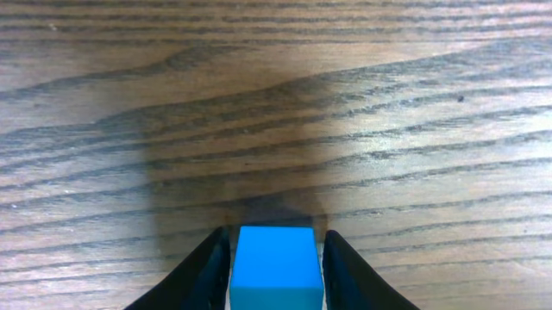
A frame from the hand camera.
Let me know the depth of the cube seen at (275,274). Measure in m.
Approximately 0.079 m.
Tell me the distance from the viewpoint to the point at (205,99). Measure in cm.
Approximately 8.2 cm.
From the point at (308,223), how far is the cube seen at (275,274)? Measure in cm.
Approximately 2.4 cm.
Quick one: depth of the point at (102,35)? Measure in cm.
Approximately 7.5 cm.
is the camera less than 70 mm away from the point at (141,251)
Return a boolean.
False
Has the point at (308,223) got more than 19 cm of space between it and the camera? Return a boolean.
False
